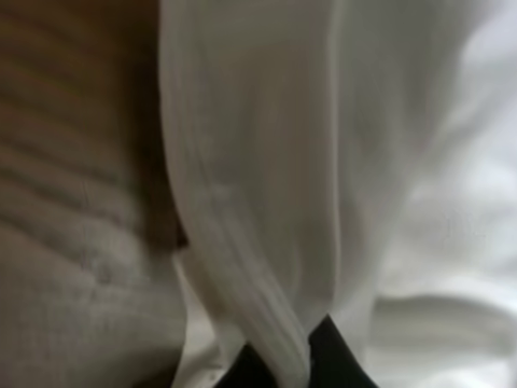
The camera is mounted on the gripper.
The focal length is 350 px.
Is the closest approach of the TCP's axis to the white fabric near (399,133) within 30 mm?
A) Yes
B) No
B
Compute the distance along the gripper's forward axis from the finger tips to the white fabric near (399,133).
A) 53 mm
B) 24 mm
A
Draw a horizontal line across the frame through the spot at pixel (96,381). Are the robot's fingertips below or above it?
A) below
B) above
B
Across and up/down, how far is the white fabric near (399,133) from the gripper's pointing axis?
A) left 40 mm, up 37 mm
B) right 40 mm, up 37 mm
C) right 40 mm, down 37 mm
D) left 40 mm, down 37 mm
B
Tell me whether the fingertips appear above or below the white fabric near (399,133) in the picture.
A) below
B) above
A
